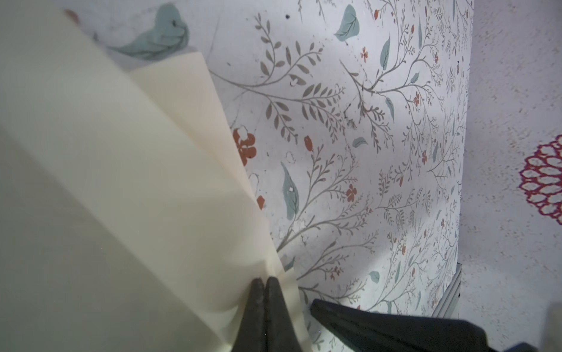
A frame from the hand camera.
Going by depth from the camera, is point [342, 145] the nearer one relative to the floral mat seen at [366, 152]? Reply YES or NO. YES.
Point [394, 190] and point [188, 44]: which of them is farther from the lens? point [394, 190]
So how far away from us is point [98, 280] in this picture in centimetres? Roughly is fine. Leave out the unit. 6
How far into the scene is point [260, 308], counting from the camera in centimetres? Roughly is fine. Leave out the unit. 8
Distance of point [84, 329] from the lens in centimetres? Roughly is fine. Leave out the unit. 6
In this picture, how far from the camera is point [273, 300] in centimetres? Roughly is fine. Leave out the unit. 8
